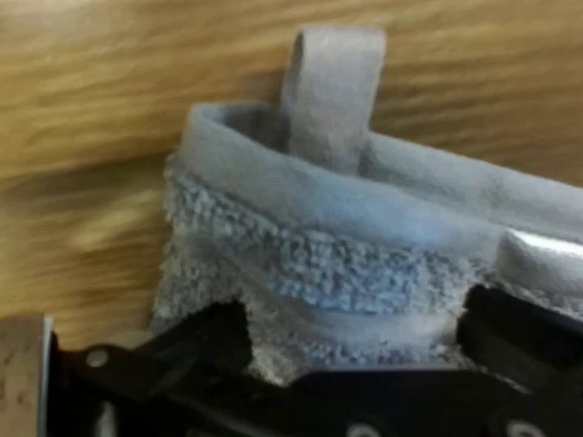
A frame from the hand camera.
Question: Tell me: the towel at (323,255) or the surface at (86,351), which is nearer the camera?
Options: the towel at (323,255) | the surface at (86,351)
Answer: the surface at (86,351)

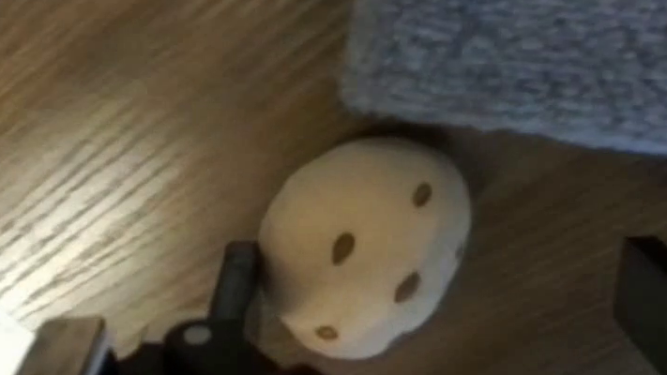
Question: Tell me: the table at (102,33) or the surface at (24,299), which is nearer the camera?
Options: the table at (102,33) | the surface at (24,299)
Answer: the table at (102,33)

